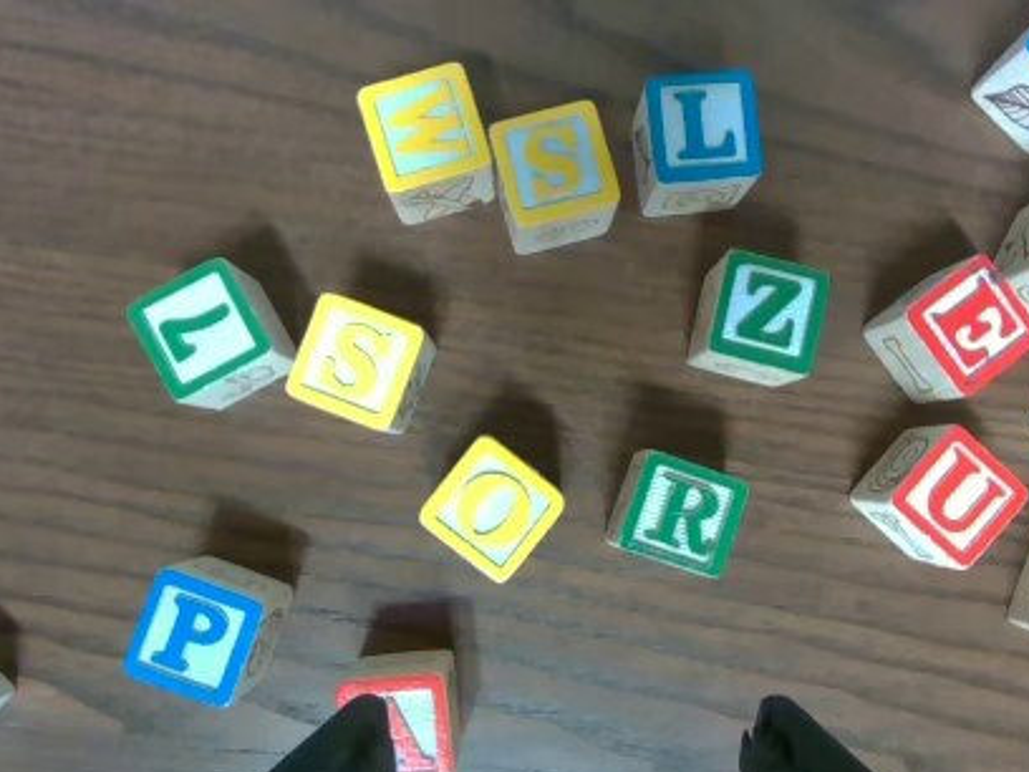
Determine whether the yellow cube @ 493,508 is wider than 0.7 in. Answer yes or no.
yes
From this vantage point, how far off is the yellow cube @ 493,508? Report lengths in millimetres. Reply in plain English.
The estimated depth of the yellow cube @ 493,508 from the camera is 219 mm.
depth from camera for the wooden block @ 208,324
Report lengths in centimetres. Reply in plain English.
The estimated depth of the wooden block @ 208,324 from the camera is 21.6 cm.
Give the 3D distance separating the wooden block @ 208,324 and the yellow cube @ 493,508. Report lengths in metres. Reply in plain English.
The distance separating the wooden block @ 208,324 and the yellow cube @ 493,508 is roughly 0.090 m.
